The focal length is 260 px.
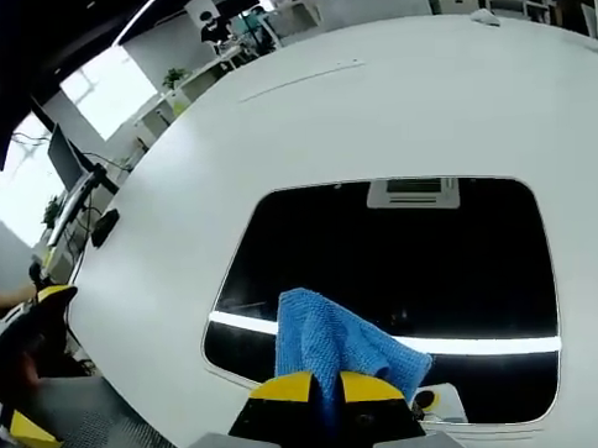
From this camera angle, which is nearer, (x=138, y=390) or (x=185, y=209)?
(x=138, y=390)

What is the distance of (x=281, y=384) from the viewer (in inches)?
3.27

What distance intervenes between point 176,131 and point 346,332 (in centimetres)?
81.5

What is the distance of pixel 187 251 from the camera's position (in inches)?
10.28

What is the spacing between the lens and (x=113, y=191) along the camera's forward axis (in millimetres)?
855

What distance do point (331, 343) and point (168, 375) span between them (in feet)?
0.527

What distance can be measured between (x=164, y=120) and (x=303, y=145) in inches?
192.99

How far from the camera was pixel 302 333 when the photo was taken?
0.369 ft

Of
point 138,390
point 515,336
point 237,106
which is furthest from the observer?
point 237,106

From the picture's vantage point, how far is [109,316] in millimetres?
270

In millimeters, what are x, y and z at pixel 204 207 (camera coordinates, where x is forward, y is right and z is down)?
(299, -114, -21)

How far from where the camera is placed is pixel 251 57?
11.036 ft

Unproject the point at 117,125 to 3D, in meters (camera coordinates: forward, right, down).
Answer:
(3.811, -3.433, -2.002)

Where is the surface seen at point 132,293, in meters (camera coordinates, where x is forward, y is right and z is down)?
(0.269, -0.211, 0.079)

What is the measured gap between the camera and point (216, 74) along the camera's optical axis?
358.6 centimetres

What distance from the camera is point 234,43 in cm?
332.5

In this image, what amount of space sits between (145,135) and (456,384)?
5279mm

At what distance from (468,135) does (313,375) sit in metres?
0.235

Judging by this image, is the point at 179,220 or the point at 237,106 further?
the point at 237,106

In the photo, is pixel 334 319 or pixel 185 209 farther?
pixel 185 209

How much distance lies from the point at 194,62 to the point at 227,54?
2160 millimetres

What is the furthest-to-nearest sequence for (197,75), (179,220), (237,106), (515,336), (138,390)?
(197,75) → (237,106) → (179,220) → (138,390) → (515,336)

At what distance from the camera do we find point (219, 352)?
0.161 meters
